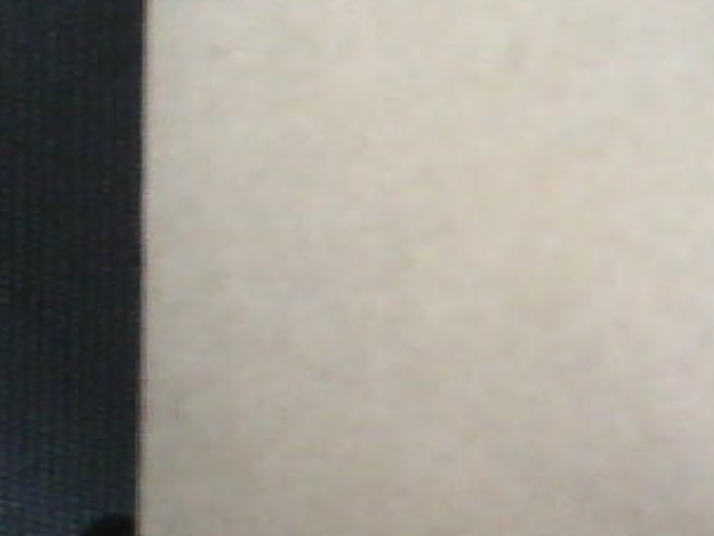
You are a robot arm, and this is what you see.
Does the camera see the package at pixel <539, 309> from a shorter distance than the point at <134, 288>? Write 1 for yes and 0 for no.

1

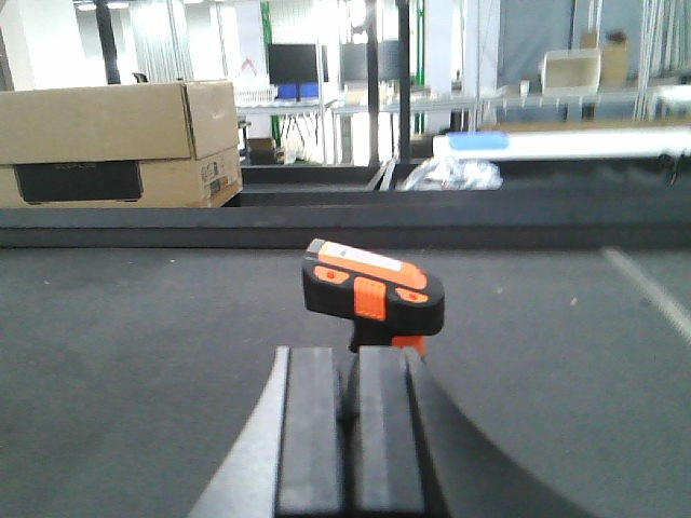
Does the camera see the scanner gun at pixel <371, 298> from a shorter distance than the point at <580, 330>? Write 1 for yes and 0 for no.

1

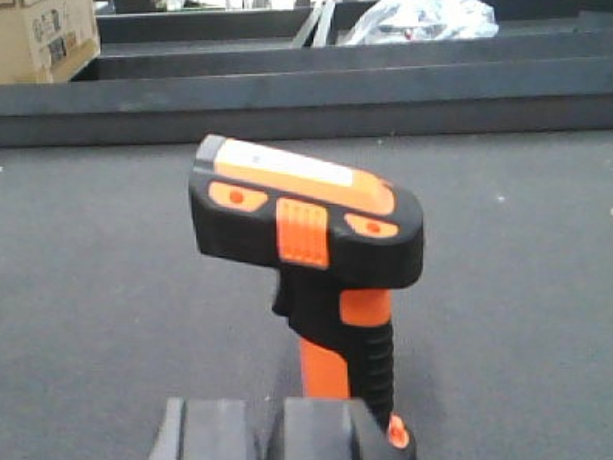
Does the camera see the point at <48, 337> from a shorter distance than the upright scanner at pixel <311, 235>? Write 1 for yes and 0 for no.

0

